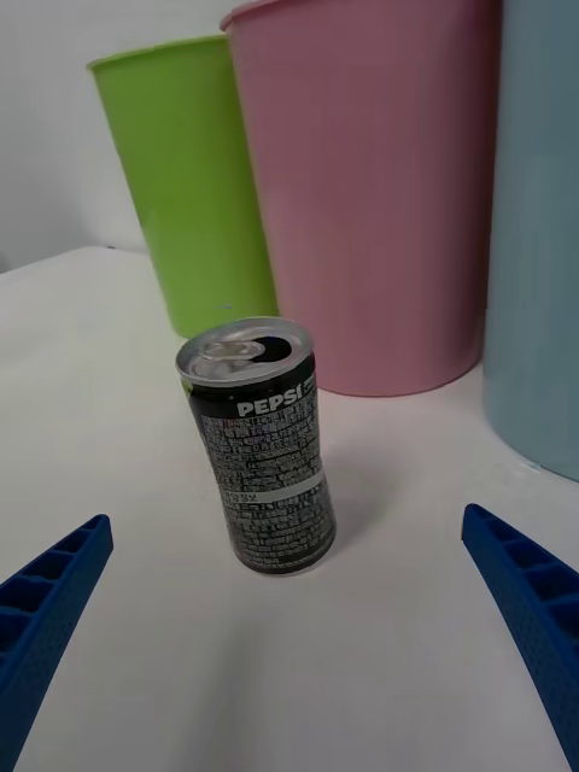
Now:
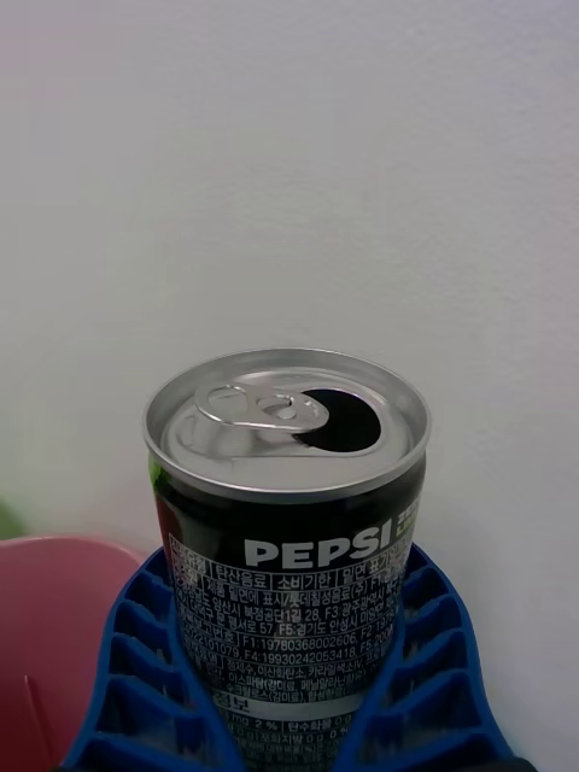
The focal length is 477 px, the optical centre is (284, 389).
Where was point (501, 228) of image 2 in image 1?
out of view
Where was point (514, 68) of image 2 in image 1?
out of view
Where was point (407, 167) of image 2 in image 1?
out of view
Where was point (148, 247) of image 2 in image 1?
out of view
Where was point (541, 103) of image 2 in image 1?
out of view
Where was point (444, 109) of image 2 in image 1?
out of view
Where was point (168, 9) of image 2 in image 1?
out of view
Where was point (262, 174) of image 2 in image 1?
out of view
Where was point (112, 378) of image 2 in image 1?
out of view
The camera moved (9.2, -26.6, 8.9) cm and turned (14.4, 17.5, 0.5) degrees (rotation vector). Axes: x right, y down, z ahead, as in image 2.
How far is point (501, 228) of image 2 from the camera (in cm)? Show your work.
Match in image 1: out of view, so can't triangulate
Depth ≈ 16.2 cm
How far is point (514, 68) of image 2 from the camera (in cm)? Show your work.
Match in image 1: out of view, so can't triangulate
Depth ≈ 14.7 cm
